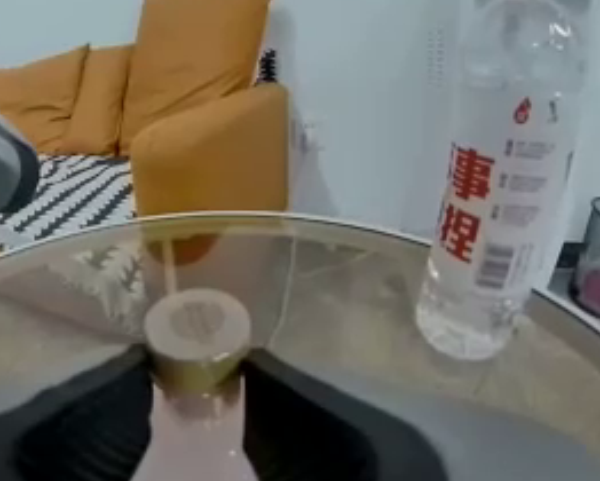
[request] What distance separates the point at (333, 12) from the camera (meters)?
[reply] 0.87 meters
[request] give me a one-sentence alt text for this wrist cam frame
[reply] A gripper's dark fingers hold a pale bottle-shaped object over a glass table, with a clear labelled bottle to the right and an orange sofa behind.
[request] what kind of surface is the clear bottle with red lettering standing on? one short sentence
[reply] It's standing on a see-through glass tabletop with a curved edge.
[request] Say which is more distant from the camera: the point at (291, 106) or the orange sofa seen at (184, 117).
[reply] the point at (291, 106)
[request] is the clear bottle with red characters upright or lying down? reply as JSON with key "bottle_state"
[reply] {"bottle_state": "upright"}
